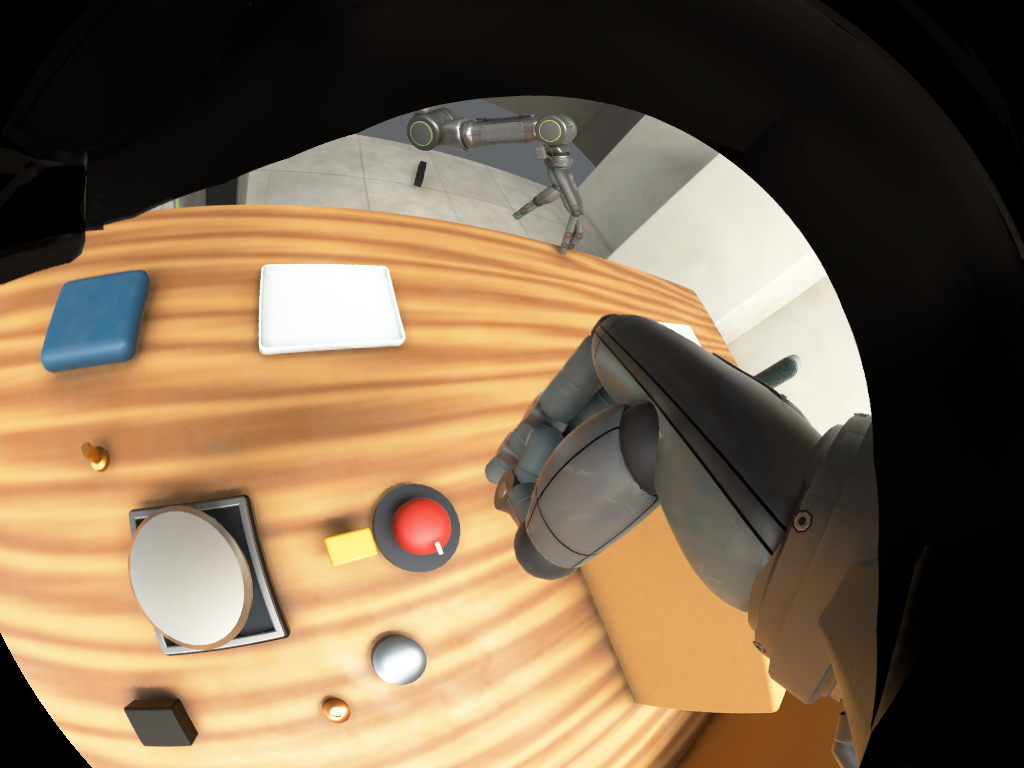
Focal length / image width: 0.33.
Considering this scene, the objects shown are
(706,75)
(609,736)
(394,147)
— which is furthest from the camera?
(394,147)

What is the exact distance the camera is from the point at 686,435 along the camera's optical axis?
69mm

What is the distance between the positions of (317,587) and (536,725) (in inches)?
11.56

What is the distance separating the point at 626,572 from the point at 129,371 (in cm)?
59.8

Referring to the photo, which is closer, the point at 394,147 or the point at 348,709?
the point at 348,709

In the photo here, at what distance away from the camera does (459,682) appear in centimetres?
25.3

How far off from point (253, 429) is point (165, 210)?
1.316 feet

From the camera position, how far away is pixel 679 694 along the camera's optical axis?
0.874 ft

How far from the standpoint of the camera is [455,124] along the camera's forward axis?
2.071 feet

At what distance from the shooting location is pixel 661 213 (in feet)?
5.268

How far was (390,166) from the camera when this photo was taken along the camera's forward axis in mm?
1947

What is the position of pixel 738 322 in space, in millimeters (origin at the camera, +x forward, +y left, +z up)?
(1633, -1285, 349)

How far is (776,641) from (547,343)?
55.6 cm

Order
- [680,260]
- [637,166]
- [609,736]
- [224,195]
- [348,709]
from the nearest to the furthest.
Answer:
[348,709]
[609,736]
[224,195]
[680,260]
[637,166]

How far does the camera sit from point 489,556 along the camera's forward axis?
1.138 feet

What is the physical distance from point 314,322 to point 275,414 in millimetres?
124

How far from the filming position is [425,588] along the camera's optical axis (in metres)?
0.293

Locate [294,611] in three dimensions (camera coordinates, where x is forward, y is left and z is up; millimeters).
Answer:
(215, 194, -203)

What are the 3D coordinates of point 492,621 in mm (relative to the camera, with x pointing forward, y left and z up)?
(308, 21, -256)

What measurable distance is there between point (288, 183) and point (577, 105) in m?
5.765

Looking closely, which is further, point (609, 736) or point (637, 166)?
point (637, 166)

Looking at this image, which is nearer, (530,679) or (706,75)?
(706,75)

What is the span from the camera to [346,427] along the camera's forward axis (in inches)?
13.01
